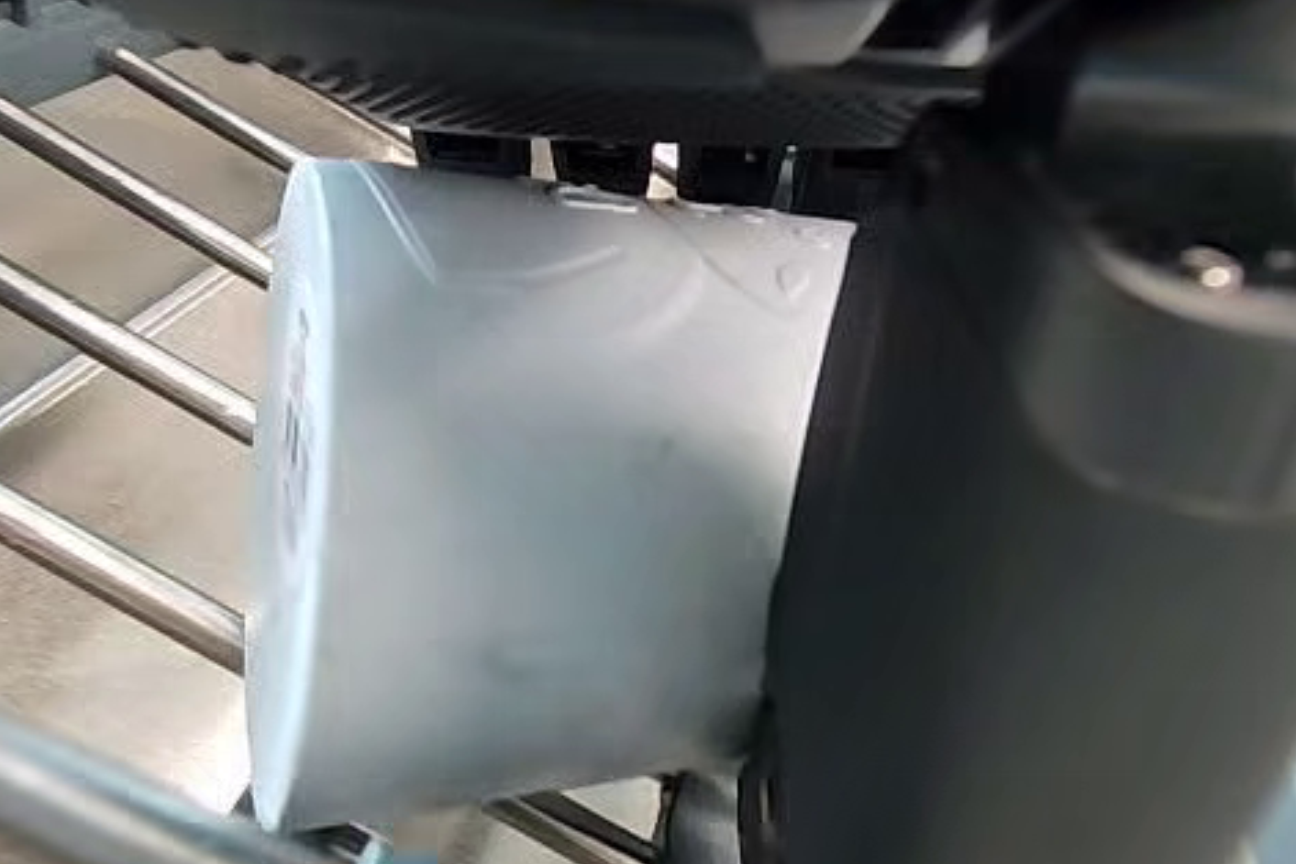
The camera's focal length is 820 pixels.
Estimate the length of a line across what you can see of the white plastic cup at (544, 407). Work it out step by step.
True size ≈ 6.4 cm
Opposite edges: (500, 799), (570, 187)
Apparent size = √((570 - 500)² + (799 - 187)²) = 616 px
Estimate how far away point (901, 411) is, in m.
0.06
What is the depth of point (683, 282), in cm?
8.5
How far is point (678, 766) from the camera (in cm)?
8.6
